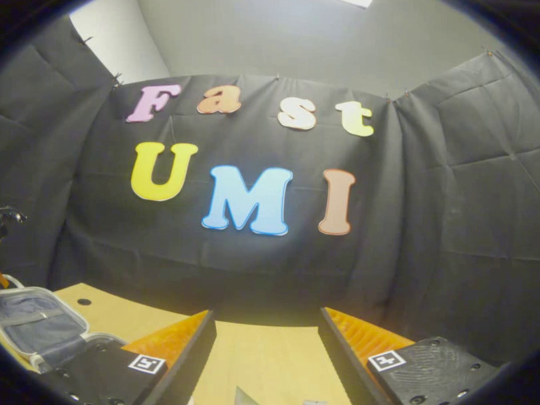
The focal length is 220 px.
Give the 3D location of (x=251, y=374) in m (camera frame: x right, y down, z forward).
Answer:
(-0.043, 0.446, 0.326)

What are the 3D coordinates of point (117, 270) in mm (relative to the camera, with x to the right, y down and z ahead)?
(-669, 323, 699)

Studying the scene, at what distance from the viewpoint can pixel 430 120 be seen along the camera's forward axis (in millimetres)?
690

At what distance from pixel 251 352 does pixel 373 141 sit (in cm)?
105.9

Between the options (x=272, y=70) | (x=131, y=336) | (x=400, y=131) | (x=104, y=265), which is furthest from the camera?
(x=272, y=70)

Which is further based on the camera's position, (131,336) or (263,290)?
(263,290)

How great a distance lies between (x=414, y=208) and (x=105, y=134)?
1.572 metres

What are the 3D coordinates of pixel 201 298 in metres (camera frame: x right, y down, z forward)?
(-0.265, 0.416, 0.708)

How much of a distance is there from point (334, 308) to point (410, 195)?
0.639 meters

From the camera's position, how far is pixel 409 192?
0.798m

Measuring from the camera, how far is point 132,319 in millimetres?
453

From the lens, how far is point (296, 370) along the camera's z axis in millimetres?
356

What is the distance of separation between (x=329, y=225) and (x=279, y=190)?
24.5cm

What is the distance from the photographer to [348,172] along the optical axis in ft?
2.761

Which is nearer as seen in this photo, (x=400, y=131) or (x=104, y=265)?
(x=104, y=265)

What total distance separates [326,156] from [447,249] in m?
0.647

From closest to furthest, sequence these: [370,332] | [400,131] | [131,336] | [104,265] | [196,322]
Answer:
[370,332]
[196,322]
[131,336]
[104,265]
[400,131]

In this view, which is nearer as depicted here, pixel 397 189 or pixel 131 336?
pixel 131 336

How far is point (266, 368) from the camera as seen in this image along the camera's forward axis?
0.359 metres

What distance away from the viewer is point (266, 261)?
75.5 centimetres

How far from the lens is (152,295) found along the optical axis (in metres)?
0.692

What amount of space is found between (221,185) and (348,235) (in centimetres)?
55.2

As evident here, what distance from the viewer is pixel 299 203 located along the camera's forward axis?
804mm
